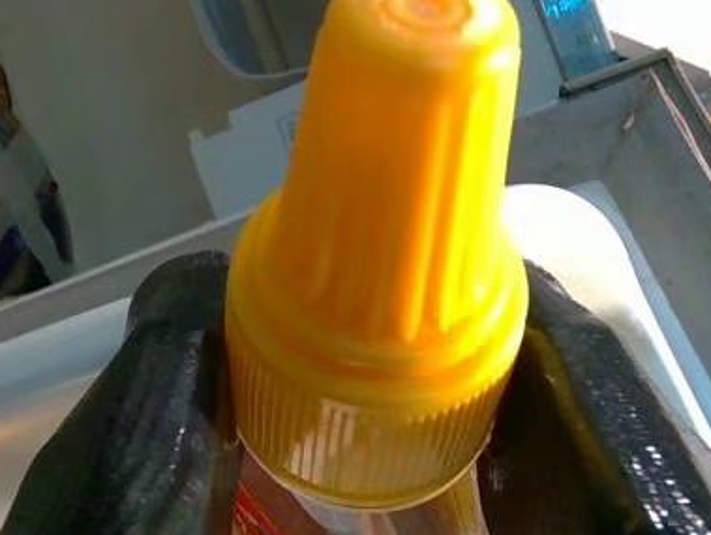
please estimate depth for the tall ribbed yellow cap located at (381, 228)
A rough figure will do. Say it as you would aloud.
sixty-one millimetres
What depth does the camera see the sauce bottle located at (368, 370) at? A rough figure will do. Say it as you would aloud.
sixty-seven millimetres
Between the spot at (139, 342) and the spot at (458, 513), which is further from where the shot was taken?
the spot at (458, 513)
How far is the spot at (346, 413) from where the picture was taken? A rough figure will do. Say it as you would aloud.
sixty-nine millimetres
